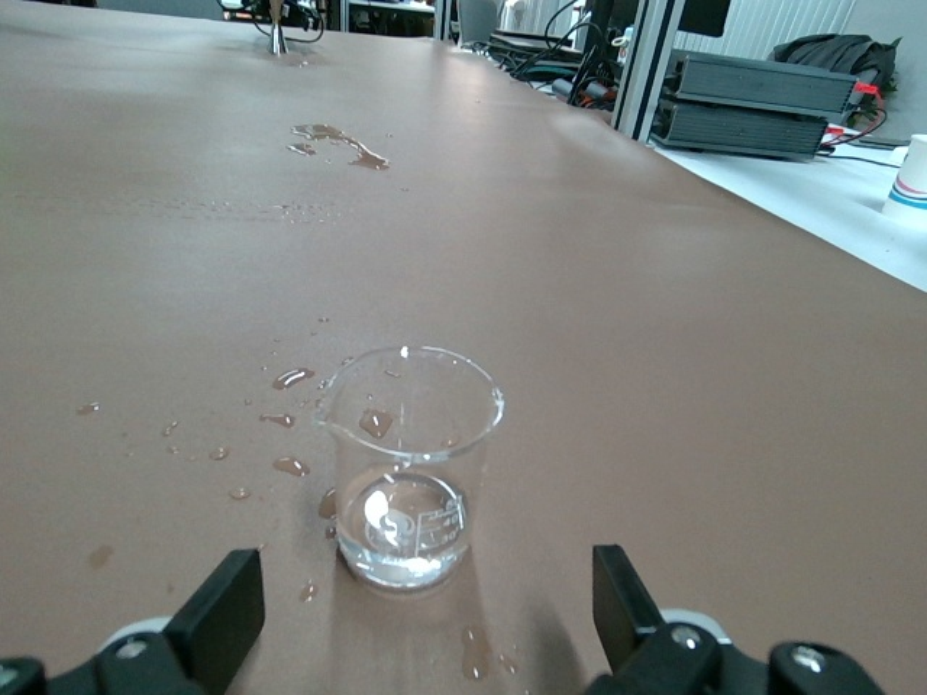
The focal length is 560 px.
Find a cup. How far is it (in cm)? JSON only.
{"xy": [410, 413], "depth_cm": 24.5}
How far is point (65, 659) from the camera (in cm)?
14.9
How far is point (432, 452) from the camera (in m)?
0.228
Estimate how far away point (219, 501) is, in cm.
19.6
